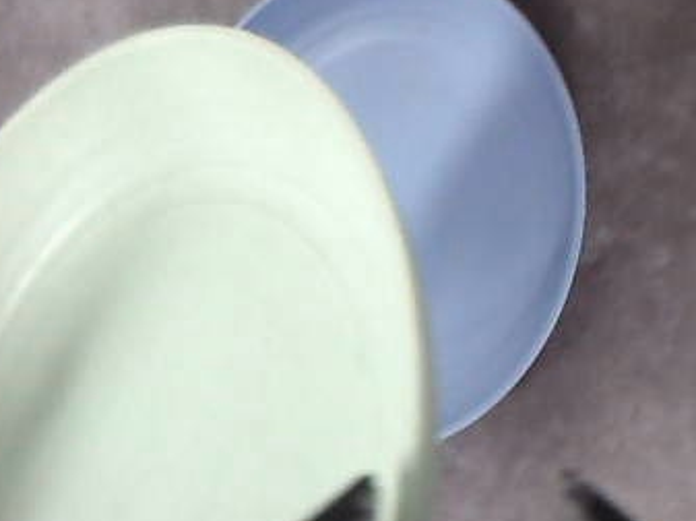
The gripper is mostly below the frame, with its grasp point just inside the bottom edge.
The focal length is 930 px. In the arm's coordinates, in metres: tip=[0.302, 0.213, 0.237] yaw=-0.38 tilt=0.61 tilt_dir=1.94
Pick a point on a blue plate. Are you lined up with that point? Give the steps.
Blue plate: pixel (449, 81)
Going straight down, the gripper lands at: (480, 497)
Offset right in the image: about -0.116 m
Offset up in the image: about 0.139 m
Image right, in the arm's axes = (cos(yaw), sin(yaw)) = (cos(-0.38), sin(-0.38)) = (0.929, -0.371)
Image up, in the arm's axes = (-sin(yaw), cos(yaw)) = (0.371, 0.929)
Move = offset right * image right + offset up * image up = -0.116 * (0.929, -0.371) + 0.139 * (0.371, 0.929) = (-0.056, 0.172) m
New position = tip + move = (0.302, 0.213) + (-0.056, 0.172) = (0.246, 0.385) m
Distance to move = sqrt((-0.056)^2 + 0.172^2) = 0.181 m
Lined up (within 0.02 m)? 0.181 >= 0.02, so no
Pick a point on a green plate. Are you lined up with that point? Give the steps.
Green plate: pixel (149, 342)
Going straight down, the gripper lands at: (480, 497)
Offset right in the image: about -0.087 m
Offset up in the image: about 0.023 m
Image right, in the arm's axes = (cos(yaw), sin(yaw)) = (cos(-0.38), sin(-0.38)) = (0.929, -0.371)
Image up, in the arm's axes = (-sin(yaw), cos(yaw)) = (0.371, 0.929)
Move = offset right * image right + offset up * image up = -0.087 * (0.929, -0.371) + 0.023 * (0.371, 0.929) = (-0.072, 0.054) m
New position = tip + move = (0.302, 0.213) + (-0.072, 0.054) = (0.230, 0.267) m
Distance to move = sqrt((-0.072)^2 + 0.054^2) = 0.090 m
Lined up (within 0.02 m)? 0.090 >= 0.02, so no
